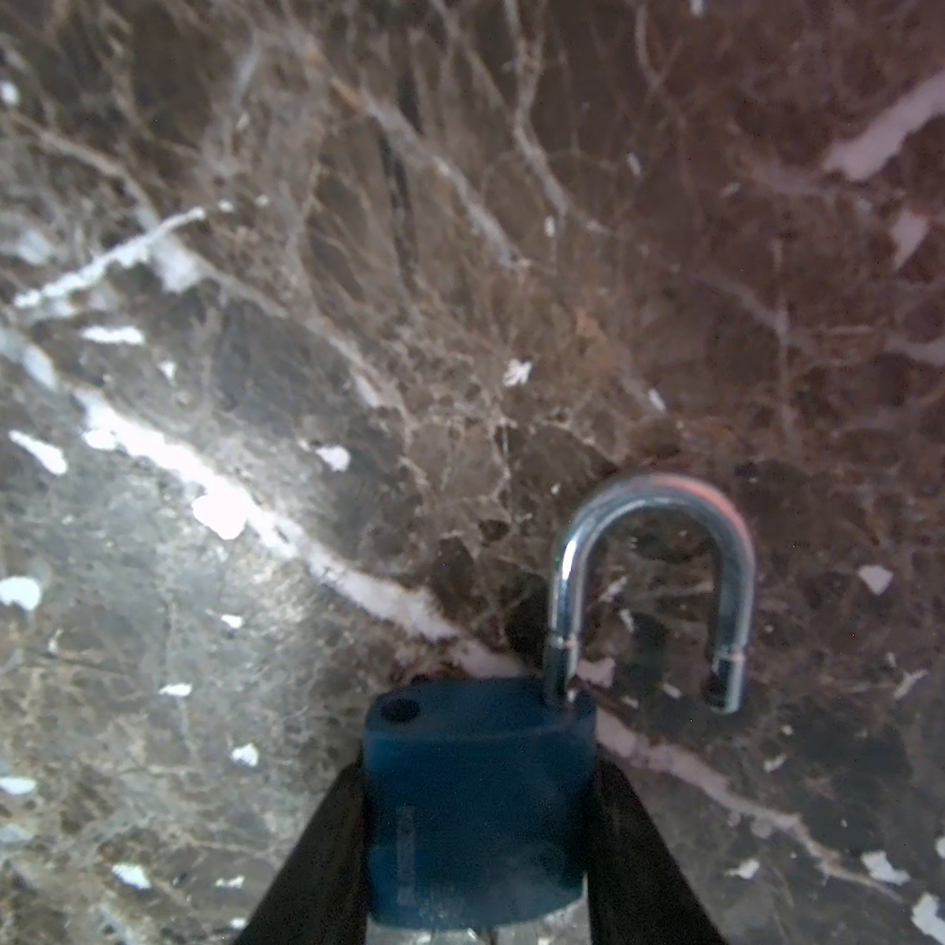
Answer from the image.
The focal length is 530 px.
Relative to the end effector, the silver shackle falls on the right.
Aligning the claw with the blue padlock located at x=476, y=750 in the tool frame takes 0.2 cm to the right and 2.0 cm up.
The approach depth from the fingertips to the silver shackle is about 1.4 cm.
